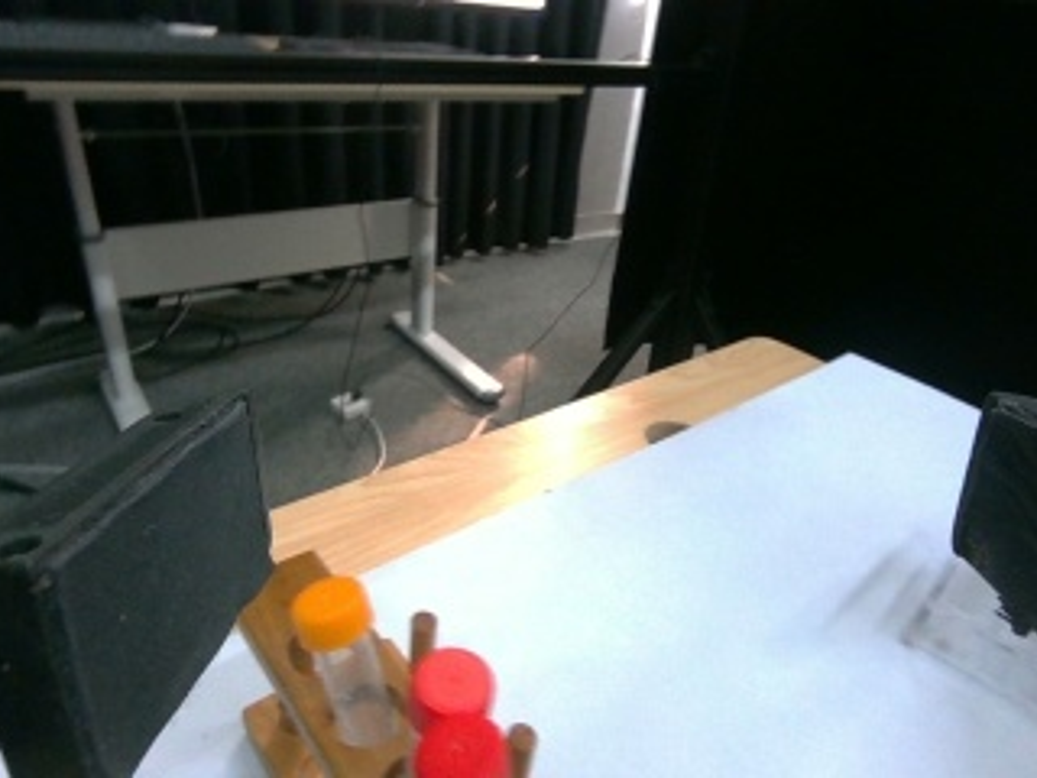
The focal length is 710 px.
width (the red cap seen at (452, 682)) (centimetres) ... 2.0
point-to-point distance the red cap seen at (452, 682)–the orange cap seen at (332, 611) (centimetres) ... 4.3
